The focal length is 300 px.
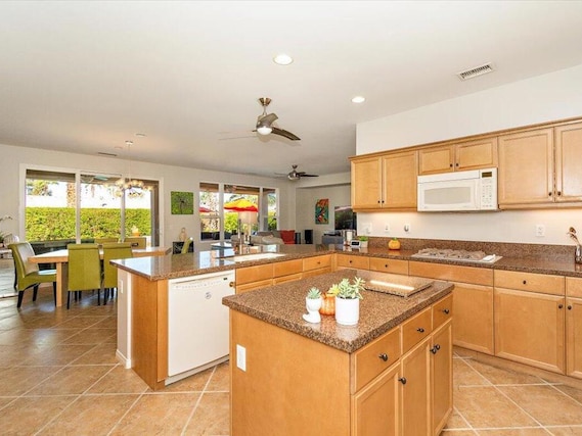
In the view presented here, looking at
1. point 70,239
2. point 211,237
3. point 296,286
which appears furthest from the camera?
point 211,237

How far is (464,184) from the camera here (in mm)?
3041

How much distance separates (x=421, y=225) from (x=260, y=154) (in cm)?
364

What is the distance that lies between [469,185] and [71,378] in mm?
4011

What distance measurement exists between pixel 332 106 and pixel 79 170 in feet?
18.1

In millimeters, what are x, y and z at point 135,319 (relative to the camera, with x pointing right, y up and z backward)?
(-1285, -840, -2558)

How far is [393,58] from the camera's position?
2466mm

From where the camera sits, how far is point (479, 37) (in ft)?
7.03

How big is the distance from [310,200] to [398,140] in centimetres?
648

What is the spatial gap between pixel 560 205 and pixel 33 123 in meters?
6.19

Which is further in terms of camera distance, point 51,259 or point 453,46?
point 51,259

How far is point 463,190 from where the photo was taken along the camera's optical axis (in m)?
3.05

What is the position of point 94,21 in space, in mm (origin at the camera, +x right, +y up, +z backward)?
(-1298, 1302, -2056)

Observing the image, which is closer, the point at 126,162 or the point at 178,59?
the point at 178,59

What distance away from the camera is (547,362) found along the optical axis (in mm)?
2294

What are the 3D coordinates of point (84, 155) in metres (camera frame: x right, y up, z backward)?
(-4.19, 1.27, -6.31)

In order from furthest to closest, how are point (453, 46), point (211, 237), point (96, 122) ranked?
1. point (211, 237)
2. point (96, 122)
3. point (453, 46)

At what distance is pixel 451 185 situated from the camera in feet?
10.3

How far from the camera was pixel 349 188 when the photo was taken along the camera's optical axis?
913cm

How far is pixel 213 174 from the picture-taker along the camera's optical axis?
27.2 ft

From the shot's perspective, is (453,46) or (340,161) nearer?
(453,46)

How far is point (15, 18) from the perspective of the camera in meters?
2.05

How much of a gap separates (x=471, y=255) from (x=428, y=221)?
32.3 inches
